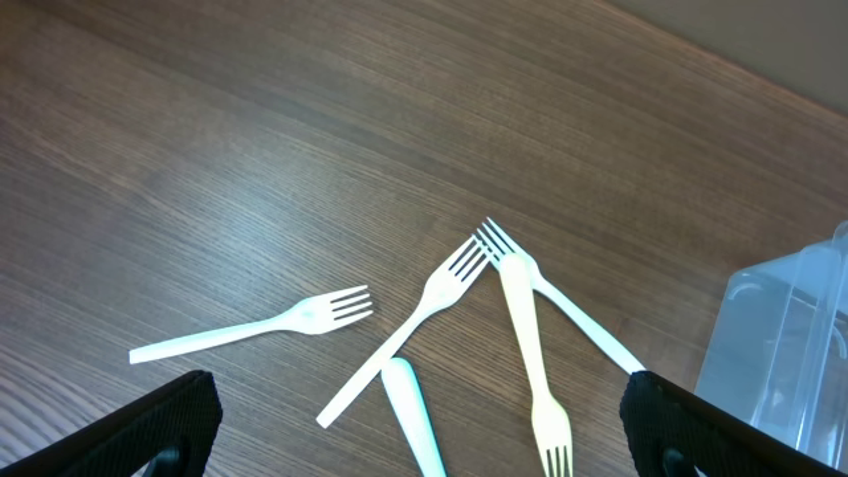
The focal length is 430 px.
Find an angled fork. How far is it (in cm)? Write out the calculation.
Position in the image: (319, 316)
Endpoints: (129, 359), (372, 302)
Span in pixels = √((372 - 129)² + (359 - 302)²) = 250 px
Physical span ≈ 16.9 cm
Depth = focal length · physical span / span in pixels = 430 · 16.9 / 250 = 29.1 cm
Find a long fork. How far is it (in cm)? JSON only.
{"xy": [455, 276], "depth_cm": 32.7}
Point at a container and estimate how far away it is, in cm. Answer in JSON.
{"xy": [773, 378], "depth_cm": 26.2}
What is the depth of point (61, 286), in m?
0.30
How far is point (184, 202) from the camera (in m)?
0.33
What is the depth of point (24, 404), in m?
0.28
